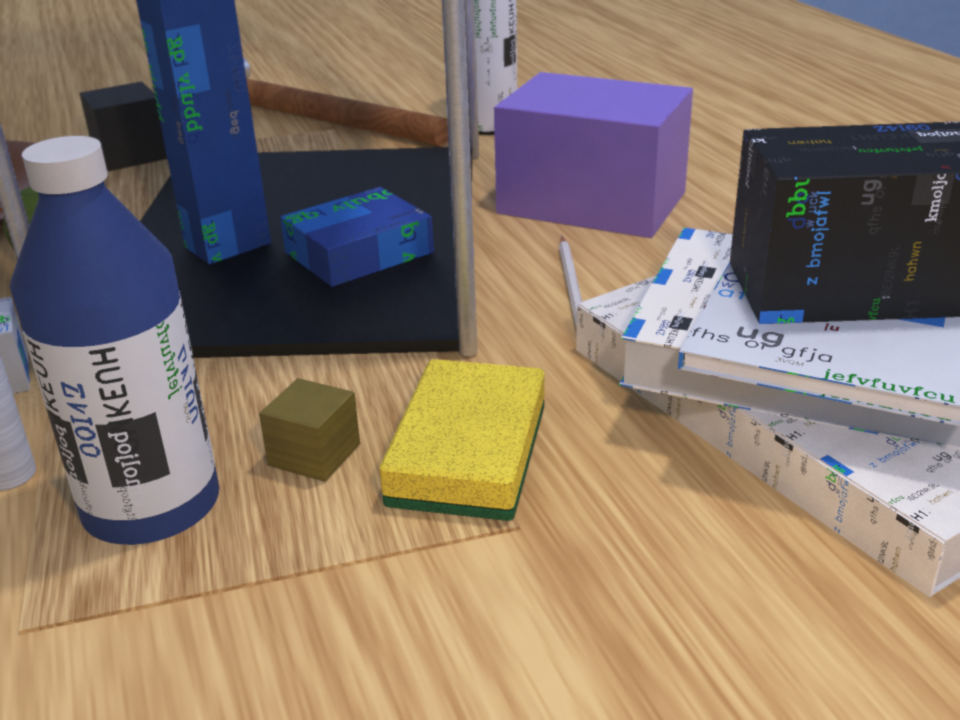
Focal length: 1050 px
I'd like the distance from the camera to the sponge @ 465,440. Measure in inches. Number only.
19.9
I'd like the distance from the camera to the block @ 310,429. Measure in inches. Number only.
19.9
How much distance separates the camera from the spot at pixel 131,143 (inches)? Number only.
35.0
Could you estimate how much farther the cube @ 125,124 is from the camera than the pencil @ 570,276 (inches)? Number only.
7.4
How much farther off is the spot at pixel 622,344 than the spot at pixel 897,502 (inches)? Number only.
5.2
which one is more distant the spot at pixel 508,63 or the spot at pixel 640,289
spot at pixel 508,63
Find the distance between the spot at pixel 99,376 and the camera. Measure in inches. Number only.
17.3
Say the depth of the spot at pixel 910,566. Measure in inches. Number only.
17.7
